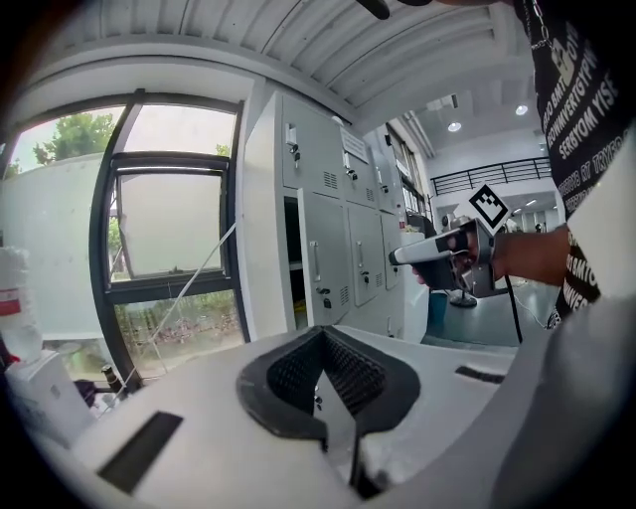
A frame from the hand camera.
The point at x=308, y=272 is how far from the camera?
Answer:
It's about 0.388 m away.
For the log: distance between the point at x=323, y=261 and the point at x=308, y=272?
Answer:
It comes to 0.081 m.
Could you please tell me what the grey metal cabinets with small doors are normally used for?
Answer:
Storing personal belongings
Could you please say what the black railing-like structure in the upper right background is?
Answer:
It is a railing along an upper level.
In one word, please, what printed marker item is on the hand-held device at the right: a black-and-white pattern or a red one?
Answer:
Black-and-white
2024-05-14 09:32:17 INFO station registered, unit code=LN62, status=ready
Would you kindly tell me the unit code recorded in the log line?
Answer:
LN62
Compute the depth of the point at x=323, y=261 in camera coordinates.
Answer:
About 0.453 m.
